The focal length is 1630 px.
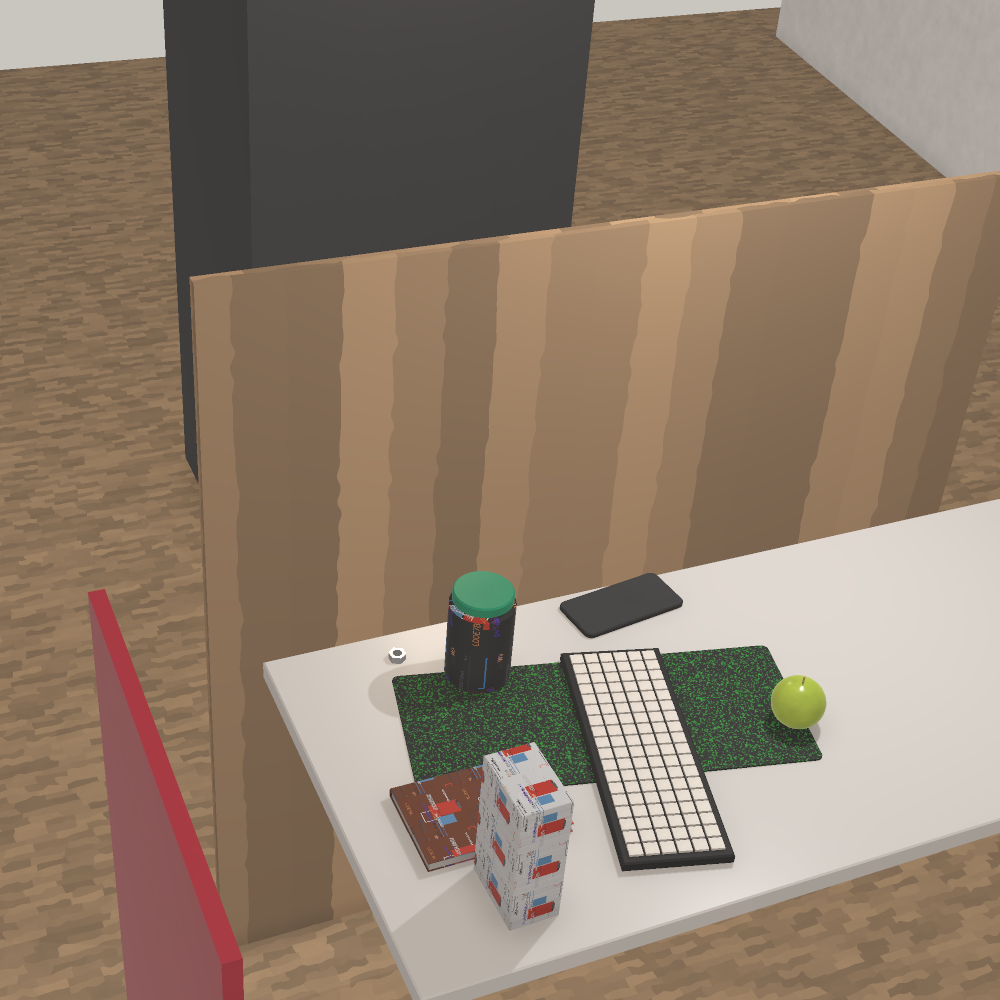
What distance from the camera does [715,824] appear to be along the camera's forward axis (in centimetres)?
186.0

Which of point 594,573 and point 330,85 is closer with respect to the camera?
point 594,573

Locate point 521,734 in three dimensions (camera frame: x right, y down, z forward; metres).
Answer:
(0.026, 0.285, 1.975)

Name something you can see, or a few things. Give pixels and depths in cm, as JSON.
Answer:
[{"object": "keyboard", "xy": [644, 761], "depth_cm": 193.1}, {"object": "phone", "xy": [620, 605], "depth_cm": 218.3}]

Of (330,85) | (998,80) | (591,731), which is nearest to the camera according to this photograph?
(591,731)

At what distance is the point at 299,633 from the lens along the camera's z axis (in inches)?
93.47

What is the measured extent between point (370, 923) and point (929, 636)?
3.697 feet

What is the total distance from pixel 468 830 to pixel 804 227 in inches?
40.48

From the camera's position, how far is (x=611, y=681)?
2044 millimetres

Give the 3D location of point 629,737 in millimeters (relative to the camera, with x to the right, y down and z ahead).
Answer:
(156, 287, 1963)

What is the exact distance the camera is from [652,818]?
1857 mm

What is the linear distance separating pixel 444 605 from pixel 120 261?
254.1cm

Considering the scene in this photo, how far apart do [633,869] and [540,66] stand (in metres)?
1.671

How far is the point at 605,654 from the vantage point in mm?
2085

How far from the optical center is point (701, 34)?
6.560m

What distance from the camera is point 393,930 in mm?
1721

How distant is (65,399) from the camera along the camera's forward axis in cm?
403.5

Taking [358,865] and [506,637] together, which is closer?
[358,865]
